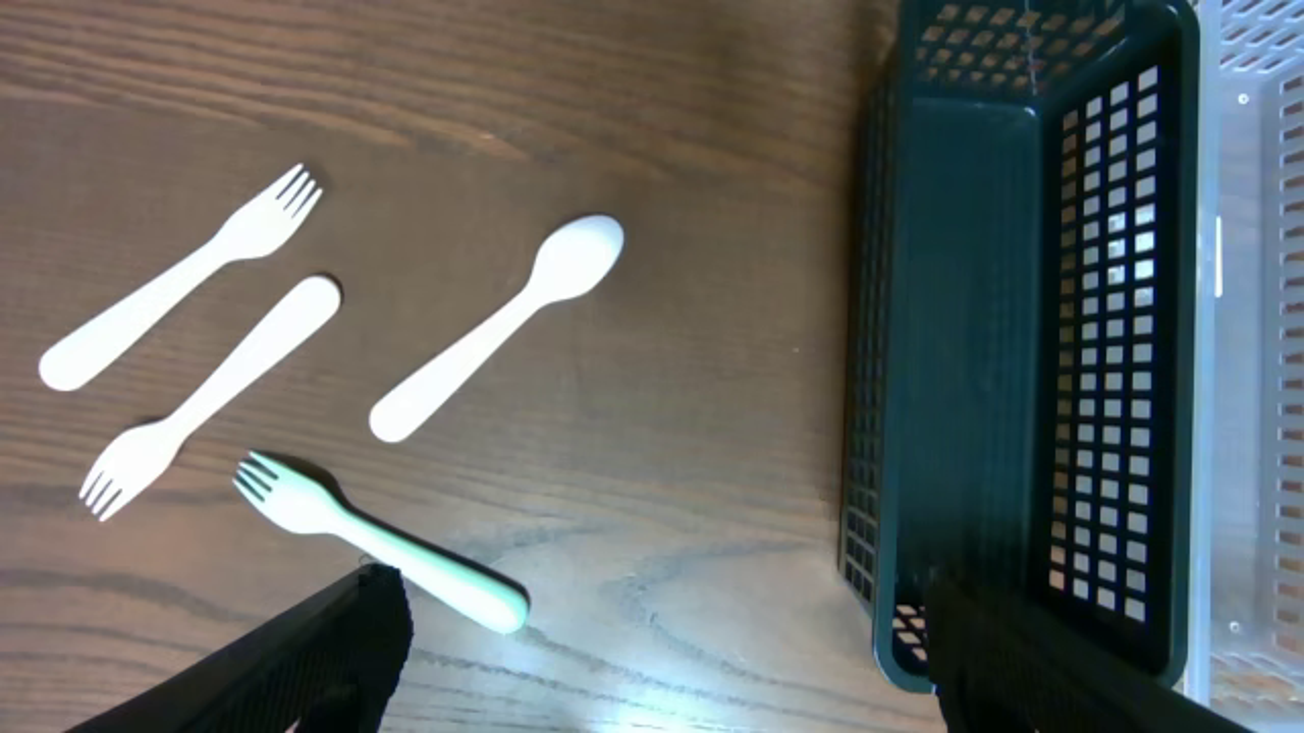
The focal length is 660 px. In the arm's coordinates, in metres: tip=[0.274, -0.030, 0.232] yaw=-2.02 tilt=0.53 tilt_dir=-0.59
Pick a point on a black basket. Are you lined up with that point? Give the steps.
Black basket: at (1021, 355)
Going straight down, the gripper lands at: (615, 464)
Gap right in the image: about 0.215 m
Gap up in the image: about 0.058 m
Image right, in the arm's axes = (cos(yaw), sin(yaw)) = (cos(-2.02), sin(-2.02)) = (-0.434, -0.901)
Image up, in the arm's axes = (-sin(yaw), cos(yaw)) = (0.901, -0.434)
Move = gap right * image right + gap up * image up = 0.215 * (-0.434, -0.901) + 0.058 * (0.901, -0.434) = (-0.041, -0.219) m
Goal = tip + move = (0.274, -0.030) + (-0.041, -0.219) = (0.233, -0.249) m
Distance to move = sqrt((-0.041)^2 + (-0.219)^2) = 0.223 m
Lined up (within 0.02 m)? 0.223 >= 0.02, so no
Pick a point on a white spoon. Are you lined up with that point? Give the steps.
White spoon: at (581, 247)
Going straight down, the gripper lands at: (615, 464)
Gap right in the image: about -0.018 m
Gap up in the image: about 0.109 m
Image right, in the arm's axes = (cos(yaw), sin(yaw)) = (cos(-2.02), sin(-2.02)) = (-0.434, -0.901)
Image up, in the arm's axes = (-sin(yaw), cos(yaw)) = (0.901, -0.434)
Move = gap right * image right + gap up * image up = -0.018 * (-0.434, -0.901) + 0.109 * (0.901, -0.434) = (0.106, -0.031) m
Goal = tip + move = (0.274, -0.030) + (0.106, -0.031) = (0.380, -0.061) m
Distance to move = sqrt(0.106^2 + (-0.031)^2) = 0.110 m
Lined up (within 0.02 m)? 0.110 >= 0.02, so no
